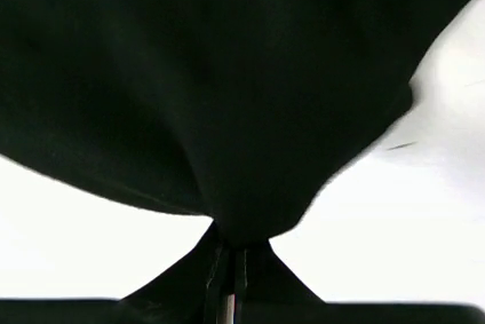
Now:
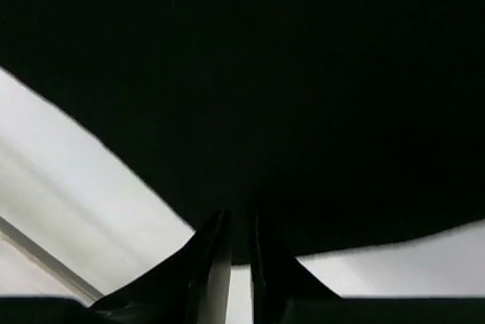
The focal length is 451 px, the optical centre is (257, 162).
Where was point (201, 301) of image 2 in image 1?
on the gripper
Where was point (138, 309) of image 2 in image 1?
on the gripper
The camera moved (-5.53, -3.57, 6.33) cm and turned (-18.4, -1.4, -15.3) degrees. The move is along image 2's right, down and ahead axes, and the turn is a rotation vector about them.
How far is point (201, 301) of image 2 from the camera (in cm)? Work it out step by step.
Same point in image 1: it moves with the camera, so can't triangulate
Depth by eye: about 8.9 cm
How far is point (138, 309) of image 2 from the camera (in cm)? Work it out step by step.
Same point in image 1: it moves with the camera, so can't triangulate
Depth by eye: about 7.0 cm
